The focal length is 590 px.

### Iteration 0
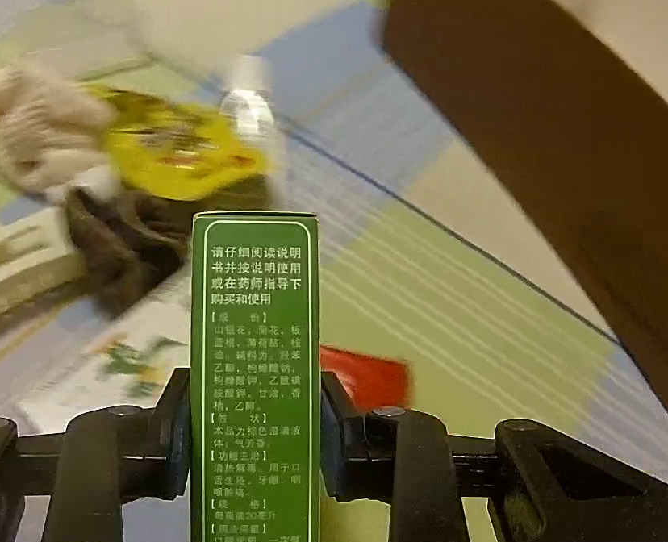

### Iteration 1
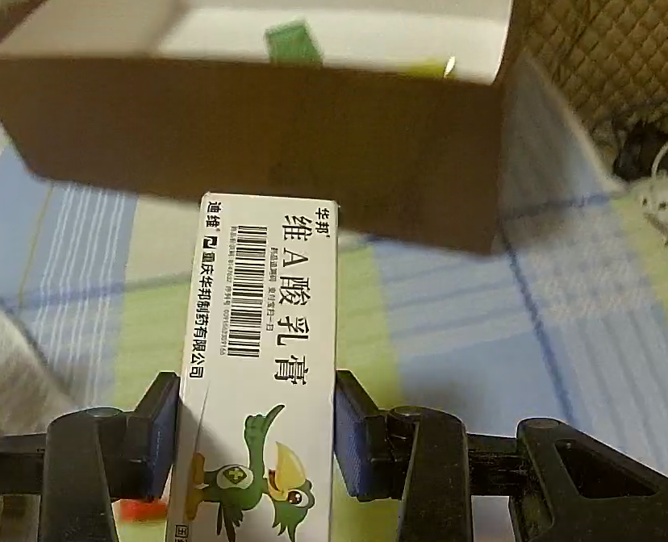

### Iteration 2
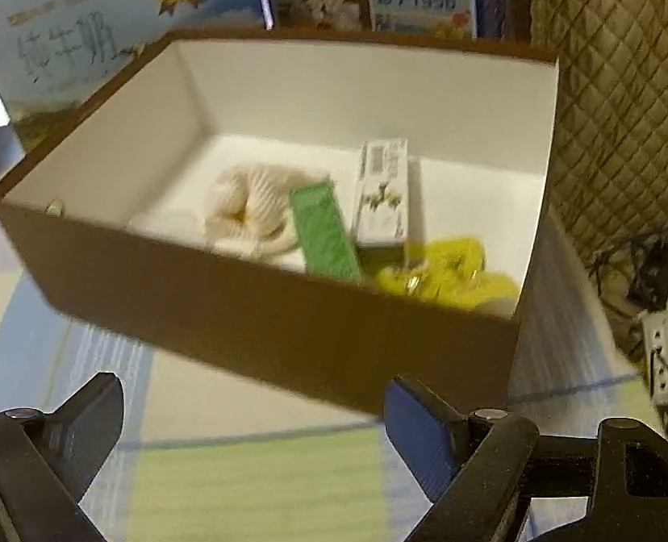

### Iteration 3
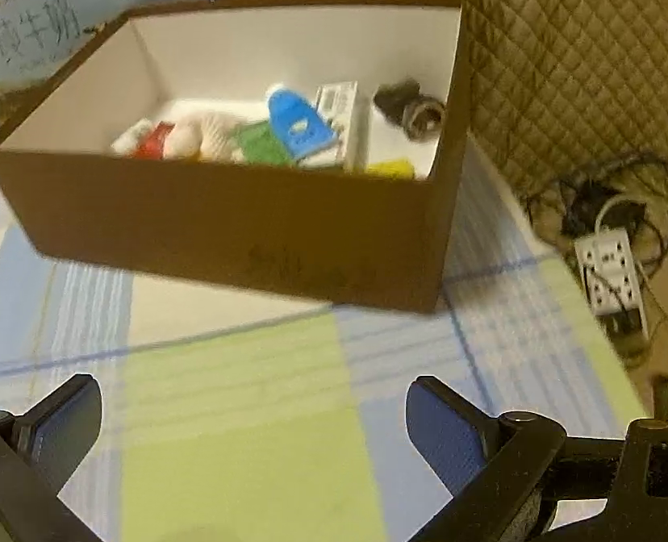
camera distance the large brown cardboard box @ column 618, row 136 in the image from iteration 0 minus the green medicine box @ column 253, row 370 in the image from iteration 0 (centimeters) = 13.9
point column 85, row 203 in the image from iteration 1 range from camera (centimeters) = 39.8
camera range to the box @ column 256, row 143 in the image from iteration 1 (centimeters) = 30.9
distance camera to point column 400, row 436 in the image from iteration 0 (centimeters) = 9.1
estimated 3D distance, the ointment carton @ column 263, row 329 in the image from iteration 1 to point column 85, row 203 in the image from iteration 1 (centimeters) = 31.0
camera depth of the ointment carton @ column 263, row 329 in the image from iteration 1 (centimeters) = 13.8
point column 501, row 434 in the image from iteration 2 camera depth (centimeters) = 9.2
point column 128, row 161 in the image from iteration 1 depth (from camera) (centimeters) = 36.1
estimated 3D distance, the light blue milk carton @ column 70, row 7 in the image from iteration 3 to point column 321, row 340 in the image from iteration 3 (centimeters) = 42.3
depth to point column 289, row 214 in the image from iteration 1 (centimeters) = 15.1
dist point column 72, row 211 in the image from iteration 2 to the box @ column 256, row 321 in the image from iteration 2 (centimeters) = 21.2
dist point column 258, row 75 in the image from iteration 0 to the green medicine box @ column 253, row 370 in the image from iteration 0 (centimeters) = 25.4
